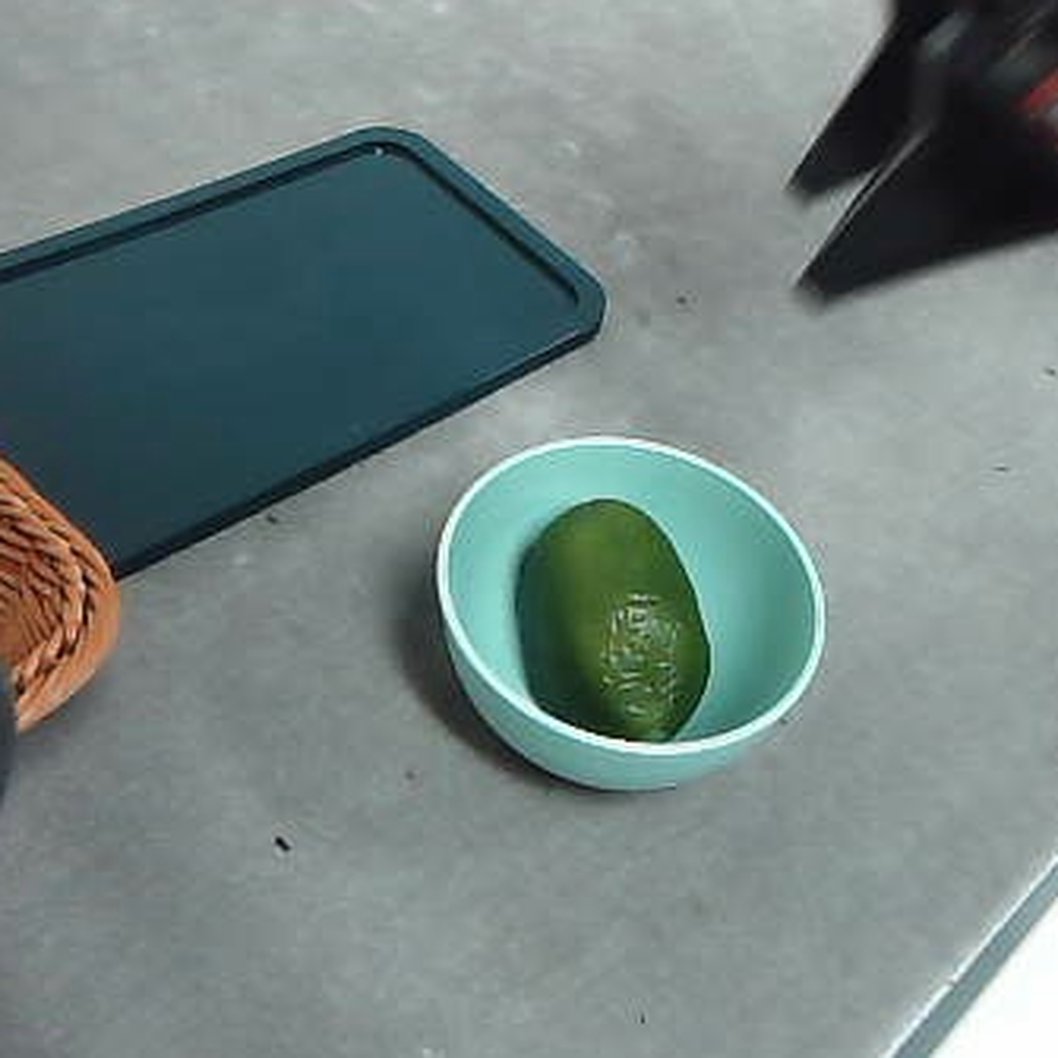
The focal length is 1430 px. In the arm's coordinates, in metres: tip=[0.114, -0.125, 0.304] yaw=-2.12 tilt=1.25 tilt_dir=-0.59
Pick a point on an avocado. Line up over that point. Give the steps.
Avocado: at (611, 626)
Going straight down, the gripper lands: below the image
Offset right in the image ~ 0.049 m
Offset up in the image ~ 0.212 m
Image right, in the arm's axes = (cos(yaw), sin(yaw)) = (cos(-2.12), sin(-2.12)) = (-0.522, -0.853)
Image up, in the arm's axes = (-sin(yaw), cos(yaw)) = (0.853, -0.522)
Move = offset right * image right + offset up * image up = 0.049 * (-0.522, -0.853) + 0.212 * (0.853, -0.522) = (0.155, -0.152) m
Target = tip + move = (0.114, -0.125) + (0.155, -0.152) = (0.269, -0.277) m
Length of the move = sqrt(0.155**2 + (-0.152)**2) = 0.217 m
Lined up to begin with (within 0.02 m)? 0.217 >= 0.02, so no
